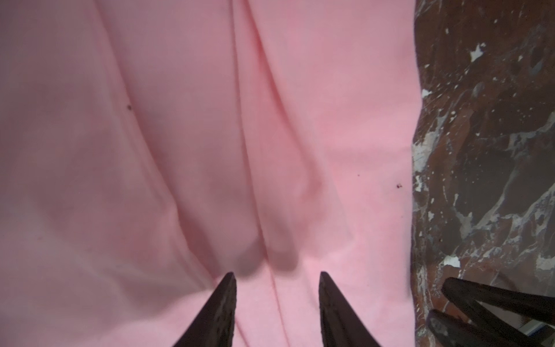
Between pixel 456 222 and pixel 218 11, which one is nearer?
pixel 218 11

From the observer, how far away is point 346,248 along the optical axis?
13.0 centimetres

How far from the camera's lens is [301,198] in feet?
0.366

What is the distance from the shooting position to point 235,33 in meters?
0.084

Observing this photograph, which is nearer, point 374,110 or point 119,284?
point 119,284

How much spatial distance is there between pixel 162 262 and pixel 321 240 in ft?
0.288

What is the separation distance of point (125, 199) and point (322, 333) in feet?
0.341

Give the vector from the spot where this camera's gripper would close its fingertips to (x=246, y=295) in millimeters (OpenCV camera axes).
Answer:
(-17, 16, 19)

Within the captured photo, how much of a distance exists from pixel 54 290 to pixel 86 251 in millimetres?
20

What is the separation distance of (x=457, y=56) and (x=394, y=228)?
115 millimetres

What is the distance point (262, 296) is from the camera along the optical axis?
4.59 inches

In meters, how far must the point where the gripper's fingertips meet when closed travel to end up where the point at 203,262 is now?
0.039

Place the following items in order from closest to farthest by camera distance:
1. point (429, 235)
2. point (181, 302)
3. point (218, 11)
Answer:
point (218, 11), point (181, 302), point (429, 235)

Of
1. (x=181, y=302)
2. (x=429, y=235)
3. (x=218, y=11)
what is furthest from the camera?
(x=429, y=235)

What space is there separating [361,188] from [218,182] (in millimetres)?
87

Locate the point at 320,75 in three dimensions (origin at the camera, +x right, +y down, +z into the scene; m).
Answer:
(0.022, -0.046, 0.098)

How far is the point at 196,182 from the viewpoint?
92mm

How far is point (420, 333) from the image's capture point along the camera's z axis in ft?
0.594

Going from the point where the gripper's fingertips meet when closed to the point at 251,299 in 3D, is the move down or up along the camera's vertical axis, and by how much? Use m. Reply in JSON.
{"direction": "down", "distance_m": 0.019}

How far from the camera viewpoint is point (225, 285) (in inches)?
3.24

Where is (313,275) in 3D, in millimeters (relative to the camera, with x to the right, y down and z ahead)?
(24, 62, 125)

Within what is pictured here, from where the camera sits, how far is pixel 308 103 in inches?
3.91

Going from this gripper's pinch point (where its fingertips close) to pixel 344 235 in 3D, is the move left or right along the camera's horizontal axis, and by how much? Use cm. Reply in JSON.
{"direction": "right", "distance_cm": 4.5}

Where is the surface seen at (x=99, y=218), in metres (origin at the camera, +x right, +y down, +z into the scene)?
(-0.076, 0.018, 0.083)

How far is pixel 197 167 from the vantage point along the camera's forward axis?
0.299ft

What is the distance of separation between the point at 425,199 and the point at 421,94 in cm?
7.1
